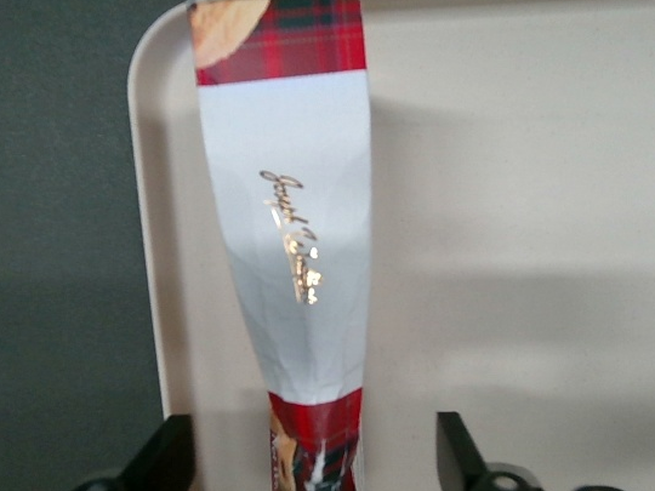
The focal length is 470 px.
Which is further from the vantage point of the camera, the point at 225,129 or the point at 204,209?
the point at 204,209

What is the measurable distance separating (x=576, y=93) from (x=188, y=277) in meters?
0.173

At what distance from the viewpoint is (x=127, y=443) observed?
200mm

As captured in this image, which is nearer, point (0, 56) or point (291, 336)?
point (291, 336)

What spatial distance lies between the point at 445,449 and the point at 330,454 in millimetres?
41

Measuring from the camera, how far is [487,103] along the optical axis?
0.613 ft

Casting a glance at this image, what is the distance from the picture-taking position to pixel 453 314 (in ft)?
0.633

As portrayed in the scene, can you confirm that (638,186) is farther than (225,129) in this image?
Yes

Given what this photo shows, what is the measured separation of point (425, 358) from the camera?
7.65 inches

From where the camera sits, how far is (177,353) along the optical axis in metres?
0.195

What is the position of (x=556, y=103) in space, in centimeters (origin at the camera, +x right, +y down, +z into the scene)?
(9.1, -5.7, 18.6)

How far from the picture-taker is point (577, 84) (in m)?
0.186

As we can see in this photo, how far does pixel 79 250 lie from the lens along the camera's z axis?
0.195m

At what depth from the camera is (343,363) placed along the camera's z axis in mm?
106

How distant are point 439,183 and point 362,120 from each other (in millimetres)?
94

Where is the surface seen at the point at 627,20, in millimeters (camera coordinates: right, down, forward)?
(118, -88, 184)

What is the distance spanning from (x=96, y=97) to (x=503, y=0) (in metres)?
0.162

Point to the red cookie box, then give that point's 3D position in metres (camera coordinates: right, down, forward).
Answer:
(296, 216), at (-0.007, -0.006, 0.103)
